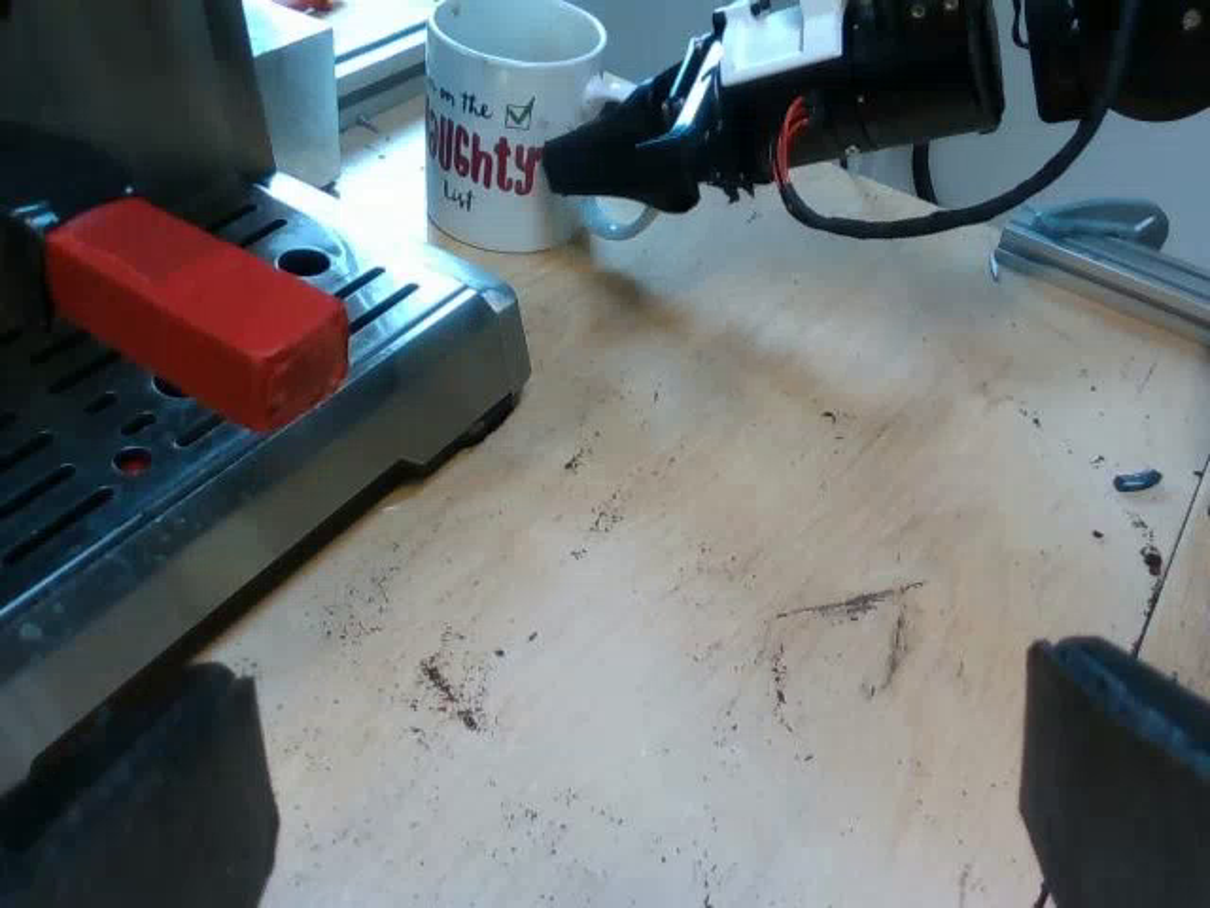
**Question:** Using the white mug as the baseline, is the red block at 186,303 farther from the camera or closer to it?
**Answer:** closer

**Question:** Assuming the white mug stays put, should the red block at 186,303 be carried down or up in the picture to reach it?
**Answer:** up

**Question:** Which direction, right or left, gets the red block at 186,303 over to the white mug?
**Answer:** right

**Question:** Is the width of the red block at 186,303 shorter than 1.1 centimetres? Return a boolean.
**Answer:** false

